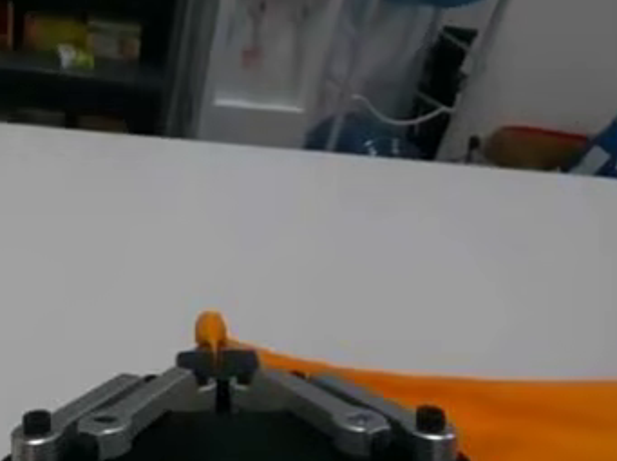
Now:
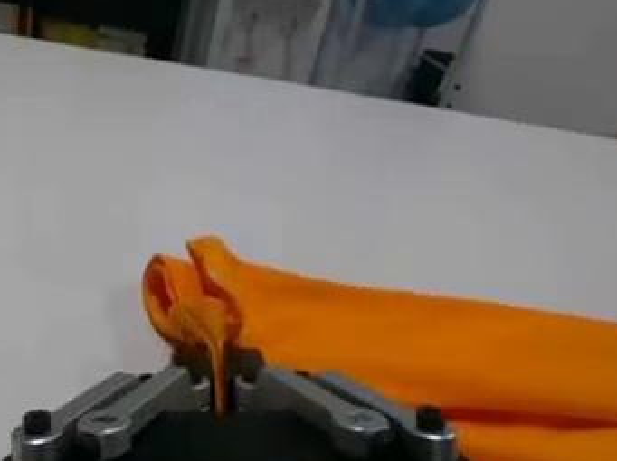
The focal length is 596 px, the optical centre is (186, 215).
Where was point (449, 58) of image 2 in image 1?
[471, 36]
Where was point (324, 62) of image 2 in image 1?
[338, 49]
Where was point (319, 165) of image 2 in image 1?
[426, 339]
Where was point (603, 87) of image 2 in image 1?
out of view
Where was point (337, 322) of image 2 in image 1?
out of view
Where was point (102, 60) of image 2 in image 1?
[103, 150]
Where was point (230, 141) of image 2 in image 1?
[298, 308]
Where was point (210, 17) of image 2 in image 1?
[212, 7]
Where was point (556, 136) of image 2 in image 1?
out of view
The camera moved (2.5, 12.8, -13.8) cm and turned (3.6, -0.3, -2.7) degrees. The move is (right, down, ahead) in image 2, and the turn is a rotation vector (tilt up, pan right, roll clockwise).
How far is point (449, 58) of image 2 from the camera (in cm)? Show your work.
Same point in image 1: (471, 36)
Lens distortion: small
Corrected for the turn = (471, 36) rotated by (-3.6, 0.3, 2.7) degrees = (477, 89)
Disparity in y = 89 - 58 = 31 px
Pixels from centre = 89 - 215 = -126 px
Depth = (focal length · move down - pixels from centre · move ahead) / disparity = (596 · 12.8 - (-126) · (-13.8)) / 31 = (7628.8 - 1738.8) / 31 = 5890 / 31 = 190.0 cm
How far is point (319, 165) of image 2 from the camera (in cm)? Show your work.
Same point in image 1: (426, 339)
Lens distortion: small
Corrected for the turn = (426, 339) rotated by (-3.6, 0.3, 2.7) degrees = (426, 390)
Disparity in y = 390 - 165 = 225 px
Pixels from centre = 390 - 215 = 175 px
Depth = (focal length · move down - pixels from centre · move ahead) / disparity = (596 · 12.8 - 175 · (-13.8)) / 225 = (7628.8 - (-2415)) / 225 = 10043.8 / 225 = 44.6 cm
